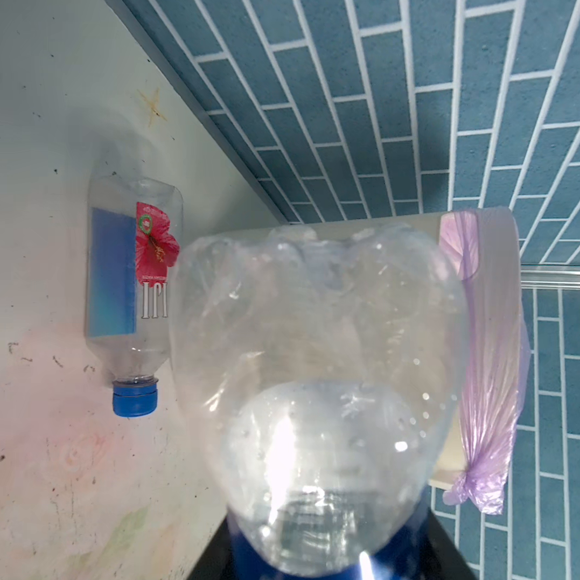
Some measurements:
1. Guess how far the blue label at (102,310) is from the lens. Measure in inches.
10.1 in
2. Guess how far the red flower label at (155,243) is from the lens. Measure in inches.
10.3 in
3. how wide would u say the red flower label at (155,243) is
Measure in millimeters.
32 mm
